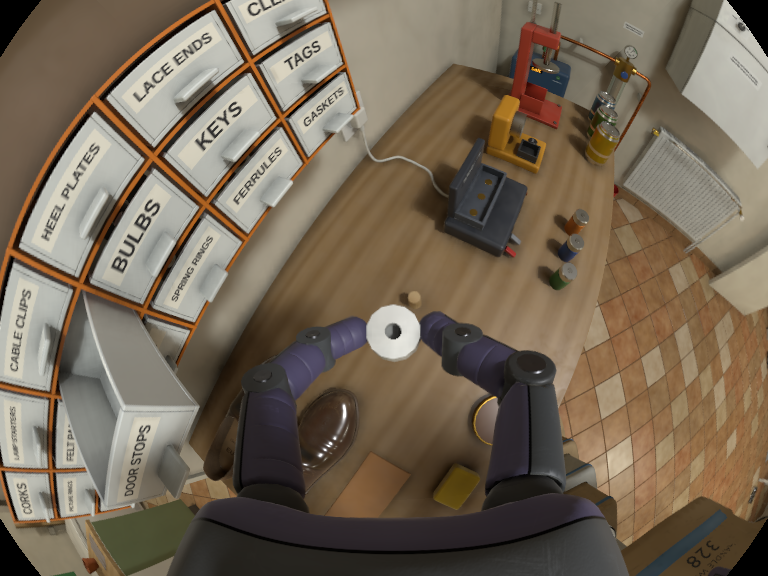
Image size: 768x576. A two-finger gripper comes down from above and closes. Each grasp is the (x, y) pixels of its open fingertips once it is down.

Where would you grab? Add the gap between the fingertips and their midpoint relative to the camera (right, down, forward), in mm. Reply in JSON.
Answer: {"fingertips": [[489, 118], [528, 123]], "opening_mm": 90, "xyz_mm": [272, -363, 464]}

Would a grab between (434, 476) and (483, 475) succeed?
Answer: Yes

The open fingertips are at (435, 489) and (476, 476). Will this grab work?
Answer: No

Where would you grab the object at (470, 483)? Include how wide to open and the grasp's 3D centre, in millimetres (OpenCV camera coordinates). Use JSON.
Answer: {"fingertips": [[431, 479], [475, 492]], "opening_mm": 80, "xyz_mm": [114, 325, 349]}

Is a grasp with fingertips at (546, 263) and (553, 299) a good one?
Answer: No

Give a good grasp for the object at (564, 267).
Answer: [[553, 265], [570, 289]]

